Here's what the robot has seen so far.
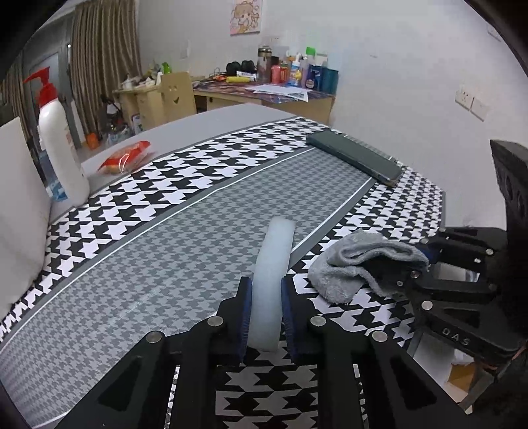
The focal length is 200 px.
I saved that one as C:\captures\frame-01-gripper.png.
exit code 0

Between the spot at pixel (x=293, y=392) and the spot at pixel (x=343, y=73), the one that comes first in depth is the spot at pixel (x=293, y=392).
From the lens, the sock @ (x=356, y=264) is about 13.7 centimeters away.
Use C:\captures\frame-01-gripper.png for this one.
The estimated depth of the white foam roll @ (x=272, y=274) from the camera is 13.1 centimeters.
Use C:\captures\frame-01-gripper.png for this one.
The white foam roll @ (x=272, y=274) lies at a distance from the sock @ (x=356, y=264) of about 6.3 centimeters.
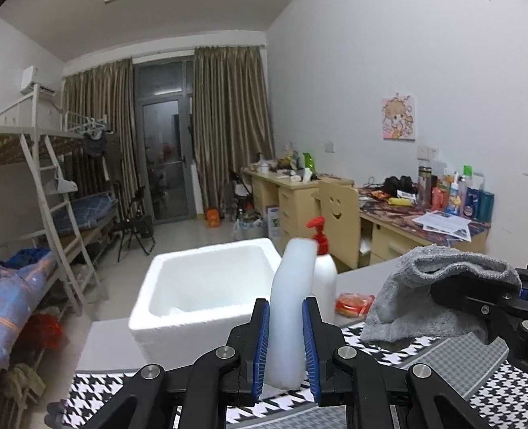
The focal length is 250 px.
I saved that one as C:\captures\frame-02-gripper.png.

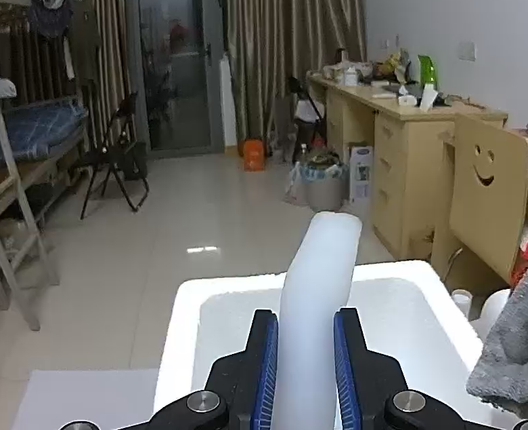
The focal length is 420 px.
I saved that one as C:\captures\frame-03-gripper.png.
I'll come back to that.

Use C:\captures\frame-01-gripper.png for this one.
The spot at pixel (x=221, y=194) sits 20.4 centimeters from the camera.
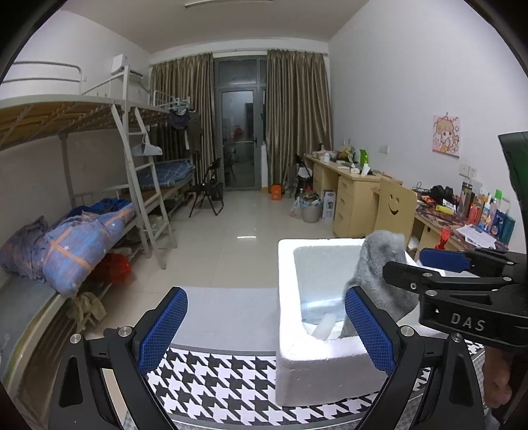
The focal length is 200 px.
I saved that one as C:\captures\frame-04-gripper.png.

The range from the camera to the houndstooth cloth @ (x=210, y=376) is 23.2 centimeters.
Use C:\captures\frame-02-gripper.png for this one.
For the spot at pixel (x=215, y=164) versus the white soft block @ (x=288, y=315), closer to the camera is the white soft block @ (x=288, y=315).
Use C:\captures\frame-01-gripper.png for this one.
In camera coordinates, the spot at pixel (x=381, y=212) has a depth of 20.7 centimeters.
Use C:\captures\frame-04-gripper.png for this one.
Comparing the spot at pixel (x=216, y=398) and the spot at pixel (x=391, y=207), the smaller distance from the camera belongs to the spot at pixel (x=216, y=398).
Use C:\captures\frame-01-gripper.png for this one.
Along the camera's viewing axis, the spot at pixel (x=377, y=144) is 86.6 centimeters out.
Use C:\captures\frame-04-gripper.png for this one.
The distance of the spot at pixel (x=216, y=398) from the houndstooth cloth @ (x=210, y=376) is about 3.7 centimeters.
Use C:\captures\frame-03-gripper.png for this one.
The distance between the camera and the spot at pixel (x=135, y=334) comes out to 159.6 centimeters.
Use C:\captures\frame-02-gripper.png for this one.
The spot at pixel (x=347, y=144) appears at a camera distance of 200.4 centimeters.
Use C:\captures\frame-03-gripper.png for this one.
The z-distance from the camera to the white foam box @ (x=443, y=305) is 23.9 centimeters.
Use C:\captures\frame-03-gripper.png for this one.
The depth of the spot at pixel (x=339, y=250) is 14.8 centimeters.
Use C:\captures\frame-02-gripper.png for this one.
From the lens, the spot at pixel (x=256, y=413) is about 23.5 centimeters away.
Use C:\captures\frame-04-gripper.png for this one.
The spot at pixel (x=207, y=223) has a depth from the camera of 252.8 centimeters.
